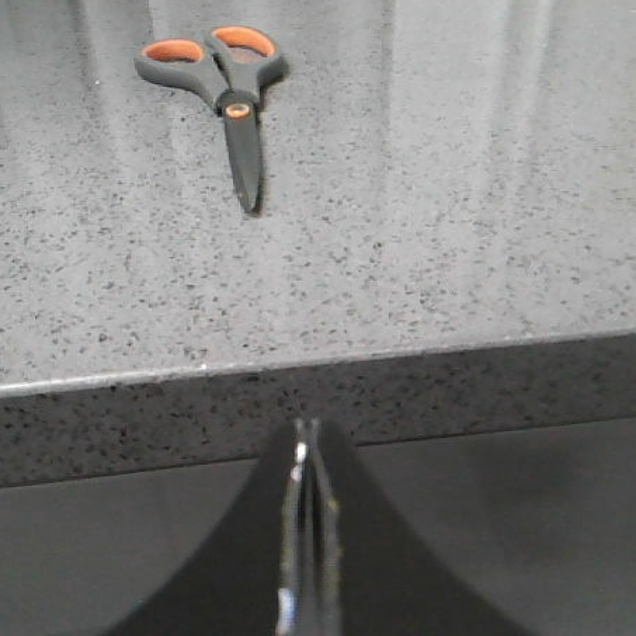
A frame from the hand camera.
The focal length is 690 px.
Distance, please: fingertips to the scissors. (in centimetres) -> 28 cm
